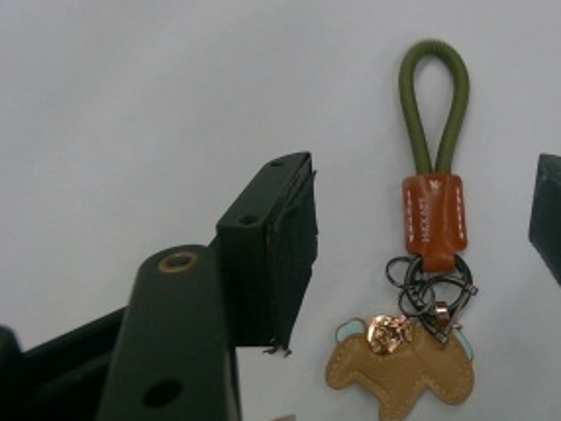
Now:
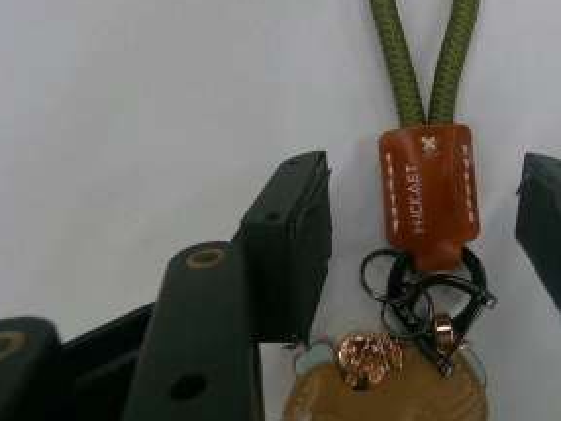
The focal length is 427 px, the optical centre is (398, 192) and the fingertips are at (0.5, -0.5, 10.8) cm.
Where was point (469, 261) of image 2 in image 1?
[459, 265]
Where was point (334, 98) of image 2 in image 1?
[375, 158]
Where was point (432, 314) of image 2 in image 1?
[434, 301]
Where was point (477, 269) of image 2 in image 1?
[465, 270]
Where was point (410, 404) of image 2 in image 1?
[416, 367]
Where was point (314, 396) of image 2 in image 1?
[349, 357]
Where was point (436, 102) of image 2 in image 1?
[440, 160]
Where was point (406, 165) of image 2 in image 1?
[420, 198]
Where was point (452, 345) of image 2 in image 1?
[446, 323]
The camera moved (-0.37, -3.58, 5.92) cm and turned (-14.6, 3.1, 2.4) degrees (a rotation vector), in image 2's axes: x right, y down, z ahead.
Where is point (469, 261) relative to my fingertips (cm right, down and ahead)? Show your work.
Match in image 1: (459, 265)
Lens distortion: small
With the camera's turn undone = (459, 265) rotated by (14.6, -3.1, -2.4) degrees = (436, 153)
Disparity in y = 153 - 261 = -108 px
Pixels from centre = 153 - 192 = -39 px
Depth = (focal length · move down - pixels from centre · move ahead) / disparity = (427 · (-3.58) - (-39) · 5.92) / (-108) = (-1528.66 - (-230.88)) / (-108) = -1297.78 / (-108) = 12.0 cm
Right of the camera = (x - centre x) · depth / focal length = (469 - 398) · 12.0 / 427 = 2.0 cm
Down from the camera = (y - centre y) · depth / focal length = (261 - 192) · 12.0 / 427 = 1.9 cm
Offset = (right, down, depth) - fingertips = (2.0, 1.9, 12.0) - (0.5, -0.5, 10.8) = (1.5, 2.4, 1.2) cm
Between the fingers? no
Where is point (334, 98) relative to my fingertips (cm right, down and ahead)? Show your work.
Match in image 1: (375, 158)
Lens distortion: small
With the camera's turn undone = (375, 158) rotated by (14.6, -3.1, -2.4) degrees = (346, 45)
Disparity in y = 45 - 98 = -53 px
Pixels from centre = 45 - 192 = -147 px
Depth = (focal length · move down - pixels from centre · move ahead) / disparity = (427 · (-3.58) - (-147) · 5.92) / (-53) = (-1528.66 - (-870.24)) / (-53) = -658.42 / (-53) = 12.4 cm
Right of the camera = (x - centre x) · depth / focal length = (334 - 398) · 12.4 / 427 = -1.9 cm
Down from the camera = (y - centre y) · depth / focal length = (98 - 192) · 12.4 / 427 = -2.7 cm
Offset = (right, down, depth) - fingertips = (-1.9, -2.7, 12.4) - (0.5, -0.5, 10.8) = (-2.4, -2.2, 1.6) cm
Between the fingers? no
